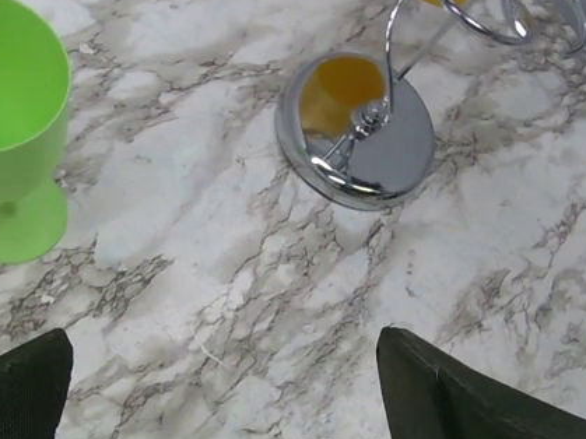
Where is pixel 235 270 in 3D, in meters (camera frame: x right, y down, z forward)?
(-0.044, 0.039, 0.415)

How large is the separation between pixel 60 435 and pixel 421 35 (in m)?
0.493

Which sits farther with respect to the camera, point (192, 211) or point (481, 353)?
point (481, 353)

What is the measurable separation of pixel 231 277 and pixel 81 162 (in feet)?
0.460

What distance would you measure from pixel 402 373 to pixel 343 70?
406 millimetres

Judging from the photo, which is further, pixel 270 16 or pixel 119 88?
pixel 270 16

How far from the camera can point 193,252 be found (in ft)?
1.339

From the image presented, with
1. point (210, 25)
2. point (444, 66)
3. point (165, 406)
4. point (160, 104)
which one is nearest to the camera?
point (165, 406)

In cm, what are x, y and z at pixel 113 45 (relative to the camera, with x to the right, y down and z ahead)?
(-14.5, -14.1, 44.8)

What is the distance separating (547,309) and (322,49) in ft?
1.037

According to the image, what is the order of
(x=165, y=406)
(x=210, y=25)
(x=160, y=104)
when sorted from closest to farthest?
1. (x=165, y=406)
2. (x=160, y=104)
3. (x=210, y=25)

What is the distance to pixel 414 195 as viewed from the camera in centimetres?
50.4

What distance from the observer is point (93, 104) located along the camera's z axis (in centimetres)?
42.2

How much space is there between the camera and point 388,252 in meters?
0.471

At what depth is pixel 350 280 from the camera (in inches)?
17.66

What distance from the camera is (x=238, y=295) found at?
40.9 cm

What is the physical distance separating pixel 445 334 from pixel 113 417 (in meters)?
0.275

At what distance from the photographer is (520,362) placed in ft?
1.577

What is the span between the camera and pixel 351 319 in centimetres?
43.6

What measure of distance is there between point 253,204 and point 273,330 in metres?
0.102

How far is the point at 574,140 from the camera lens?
60.8 centimetres

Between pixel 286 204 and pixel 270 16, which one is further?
pixel 270 16

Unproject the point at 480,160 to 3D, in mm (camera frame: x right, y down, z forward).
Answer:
(179, -56, 548)
